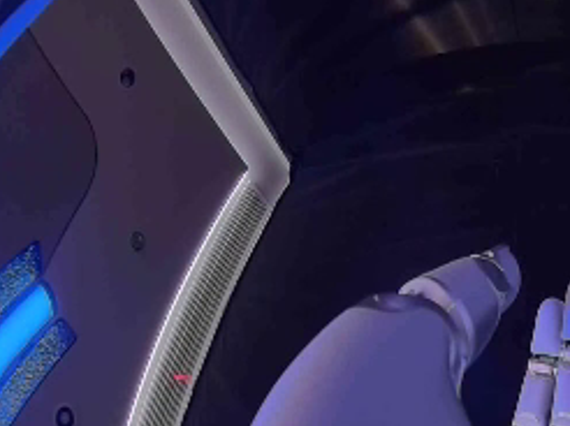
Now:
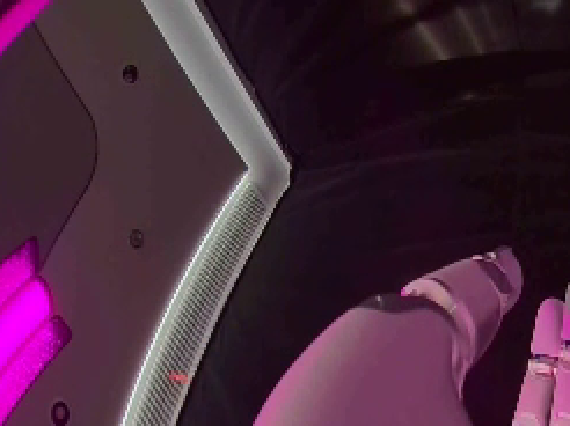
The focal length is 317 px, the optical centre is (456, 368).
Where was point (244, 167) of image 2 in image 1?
[243, 167]
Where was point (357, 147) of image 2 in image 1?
[357, 143]
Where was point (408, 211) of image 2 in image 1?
[409, 205]
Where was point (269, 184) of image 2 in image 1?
[269, 182]
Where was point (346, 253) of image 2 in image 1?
[348, 249]
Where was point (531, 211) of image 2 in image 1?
[532, 202]
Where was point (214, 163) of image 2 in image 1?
[213, 163]
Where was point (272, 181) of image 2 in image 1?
[271, 180]
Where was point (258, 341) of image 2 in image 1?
[261, 339]
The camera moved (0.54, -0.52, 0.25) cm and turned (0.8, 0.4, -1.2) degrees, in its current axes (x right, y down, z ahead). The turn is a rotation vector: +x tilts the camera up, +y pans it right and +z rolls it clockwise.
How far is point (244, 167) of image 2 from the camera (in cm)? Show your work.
Same point in image 1: (243, 167)
Lens distortion: too large to triangulate
Estimated depth ≈ 125.8 cm
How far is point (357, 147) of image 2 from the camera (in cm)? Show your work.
Same point in image 1: (357, 143)
Lens distortion: too large to triangulate
Estimated depth ≈ 128.8 cm
